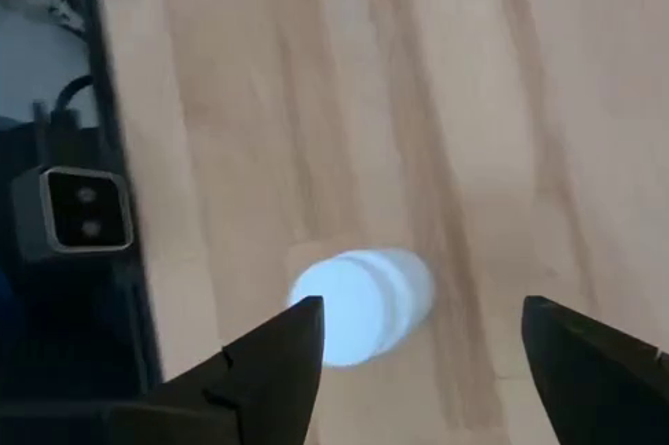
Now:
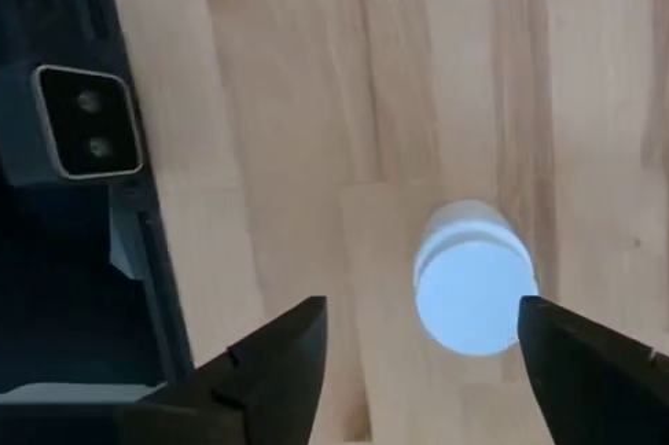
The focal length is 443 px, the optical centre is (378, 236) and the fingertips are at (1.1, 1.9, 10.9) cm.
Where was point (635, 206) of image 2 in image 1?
[542, 236]
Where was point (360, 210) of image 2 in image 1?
[300, 266]
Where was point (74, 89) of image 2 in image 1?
[77, 186]
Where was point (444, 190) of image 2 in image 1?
[368, 240]
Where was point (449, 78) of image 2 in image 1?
[362, 150]
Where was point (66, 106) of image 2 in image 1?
[70, 198]
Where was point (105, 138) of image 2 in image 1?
[97, 220]
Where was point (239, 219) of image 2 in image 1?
[208, 281]
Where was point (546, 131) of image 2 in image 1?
[447, 182]
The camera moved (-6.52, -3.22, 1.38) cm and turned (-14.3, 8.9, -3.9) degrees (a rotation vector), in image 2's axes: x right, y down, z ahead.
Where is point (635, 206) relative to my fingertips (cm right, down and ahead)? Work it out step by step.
Same point in image 1: (542, 236)
Lens distortion: small
Without the rotation = (542, 236) rotated by (14.3, -8.9, 3.9) degrees = (474, 134)
Shift in x = 474 − 635 = -161 px
Pixels from centre = 474 − 378 = 96 px
Depth = (focal length × move right − pixels from centre × move ahead) / shift = (443 × (-6.52) − 96 × 1.38) / (-161) = (-2888.36 − 132.48) / (-161) = -3020.84 / (-161) = 18.8 cm
Right of the camera = (x − centre x) × depth / focal length = (635 − 378) × 18.8 / 443 = 10.9 cm
Down from the camera = (y − centre y) × depth / focal length = (206 − 236) × 18.8 / 443 = -1.3 cm
Offset = (right, down, depth) − fingertips = (10.9, -1.3, 18.8) − (1.1, 1.9, 10.9) = (9.8, -3.2, 7.9) cm
If I closed now, would that point be between the fingertips? no
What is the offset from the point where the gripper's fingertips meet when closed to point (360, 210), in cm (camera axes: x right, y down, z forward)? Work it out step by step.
Same point in image 1: (300, 266)
Lens distortion: small
Without the rotation = (300, 266) rotated by (14.3, -8.9, 3.9) degrees = (226, 145)
Shift in x = 226 − 360 = -134 px
Pixels from centre = 226 − 378 = -152 px
Depth = (focal length × move right − pixels from centre × move ahead) / shift = (443 × (-6.52) − (-152) × 1.38) / (-134) = (-2888.36 − (-209.76)) / (-134) = -2678.6 / (-134) = 20.0 cm
Right of the camera = (x − centre x) × depth / focal length = (360 − 378) × 20.0 / 443 = -0.8 cm
Down from the camera = (y − centre y) × depth / focal length = (210 − 236) × 20.0 / 443 = -1.2 cm
Offset = (right, down, depth) − fingertips = (-0.8, -1.2, 20.0) − (1.1, 1.9, 10.9) = (-1.9, -3.1, 9.1) cm
If I closed now, would that point be between the fingertips? no
